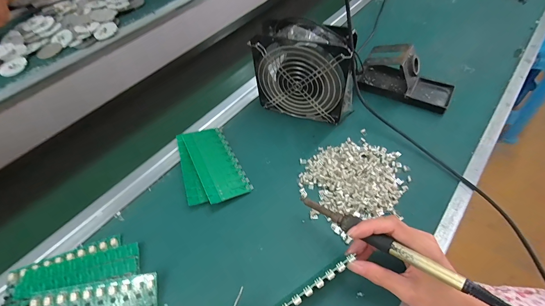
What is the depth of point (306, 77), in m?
0.399
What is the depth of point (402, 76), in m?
0.433
